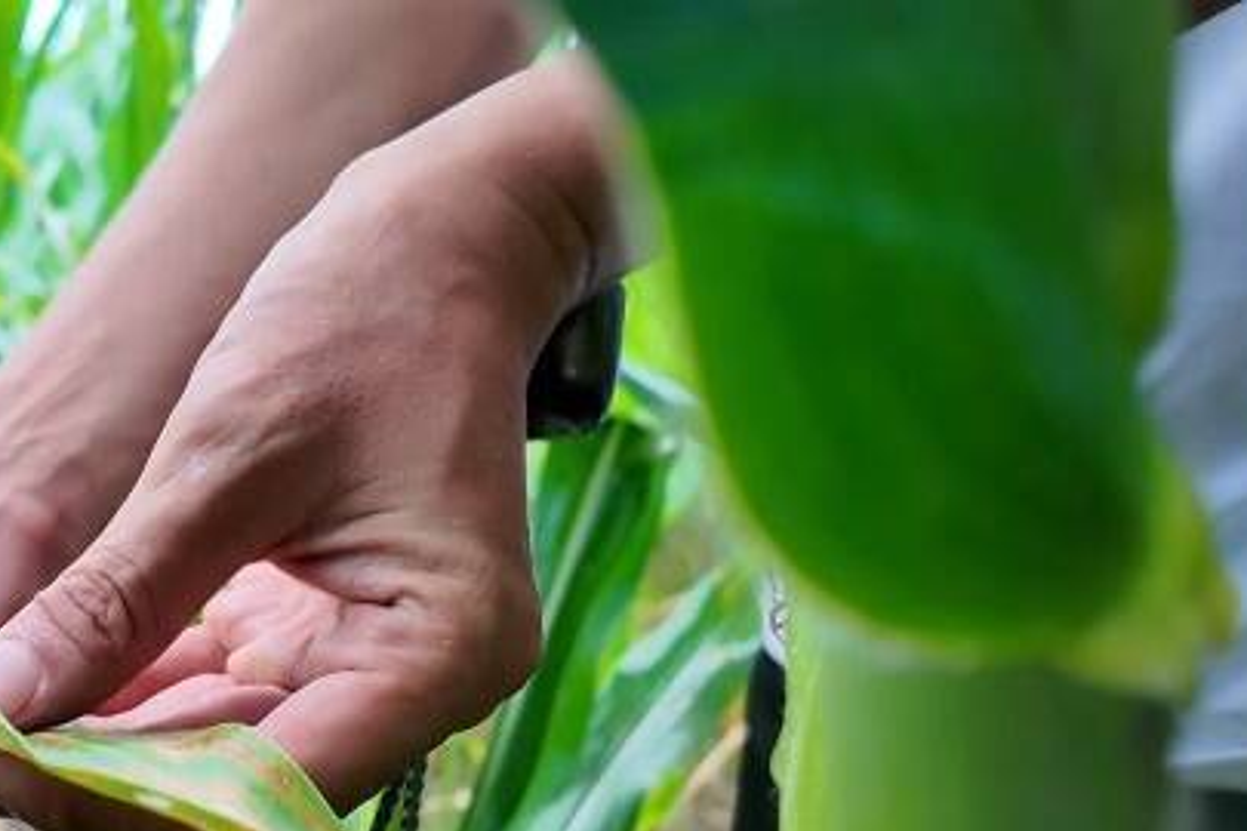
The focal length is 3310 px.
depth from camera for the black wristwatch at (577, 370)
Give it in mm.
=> 729 mm
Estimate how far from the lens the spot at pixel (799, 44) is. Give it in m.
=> 0.312 m
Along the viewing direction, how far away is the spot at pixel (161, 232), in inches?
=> 30.5 in
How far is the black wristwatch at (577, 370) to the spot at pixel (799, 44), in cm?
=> 41.7 cm
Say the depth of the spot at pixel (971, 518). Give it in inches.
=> 12.3 in
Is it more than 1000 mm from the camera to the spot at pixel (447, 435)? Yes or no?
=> No
